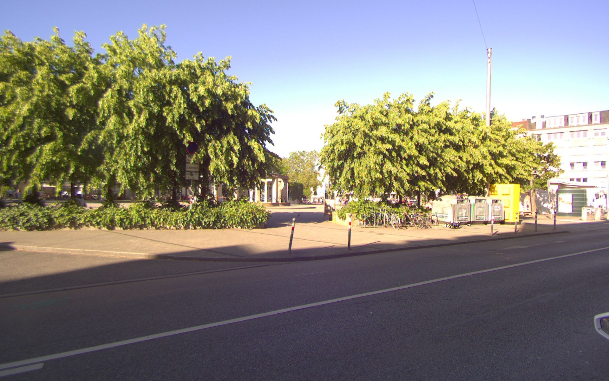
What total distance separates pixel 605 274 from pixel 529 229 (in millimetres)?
10521

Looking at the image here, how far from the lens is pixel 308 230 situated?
13249mm

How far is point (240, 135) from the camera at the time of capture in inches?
550

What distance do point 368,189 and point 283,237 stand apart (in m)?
6.74

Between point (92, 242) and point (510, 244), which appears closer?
point (92, 242)

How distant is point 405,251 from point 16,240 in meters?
11.6

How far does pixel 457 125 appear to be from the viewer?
1825 centimetres

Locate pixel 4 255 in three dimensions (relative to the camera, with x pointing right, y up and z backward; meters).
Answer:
(-7.54, -1.49, -7.79)

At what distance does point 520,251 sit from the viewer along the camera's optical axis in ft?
29.6

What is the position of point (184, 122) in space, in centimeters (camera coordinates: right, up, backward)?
(-496, 274, -1261)

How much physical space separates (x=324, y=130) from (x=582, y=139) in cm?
7312

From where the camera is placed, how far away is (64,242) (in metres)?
9.24

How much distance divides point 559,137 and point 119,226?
8262 cm

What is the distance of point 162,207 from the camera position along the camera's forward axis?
13.6 metres

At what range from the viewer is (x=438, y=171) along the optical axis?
17203 millimetres

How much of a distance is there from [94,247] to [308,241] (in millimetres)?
6190

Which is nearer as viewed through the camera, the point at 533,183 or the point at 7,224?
the point at 7,224

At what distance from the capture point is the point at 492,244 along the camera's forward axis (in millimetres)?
10733

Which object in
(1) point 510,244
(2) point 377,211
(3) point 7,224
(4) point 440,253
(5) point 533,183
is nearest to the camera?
(4) point 440,253

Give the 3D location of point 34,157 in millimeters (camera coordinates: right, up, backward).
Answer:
(-10459, 1325, -11992)

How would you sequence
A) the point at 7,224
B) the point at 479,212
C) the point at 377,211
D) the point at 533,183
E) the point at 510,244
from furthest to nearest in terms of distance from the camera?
the point at 533,183
the point at 479,212
the point at 377,211
the point at 7,224
the point at 510,244

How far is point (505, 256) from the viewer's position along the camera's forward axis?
832 centimetres

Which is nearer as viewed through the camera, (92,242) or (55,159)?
(92,242)
